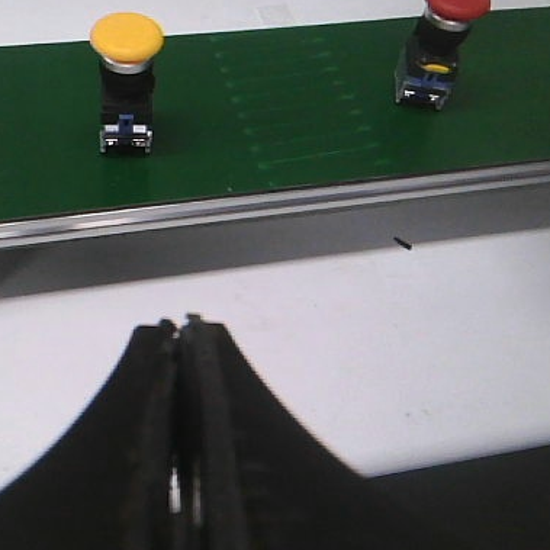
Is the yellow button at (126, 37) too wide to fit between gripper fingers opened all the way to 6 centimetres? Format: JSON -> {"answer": false}
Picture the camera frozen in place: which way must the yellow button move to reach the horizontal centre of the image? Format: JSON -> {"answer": "right"}
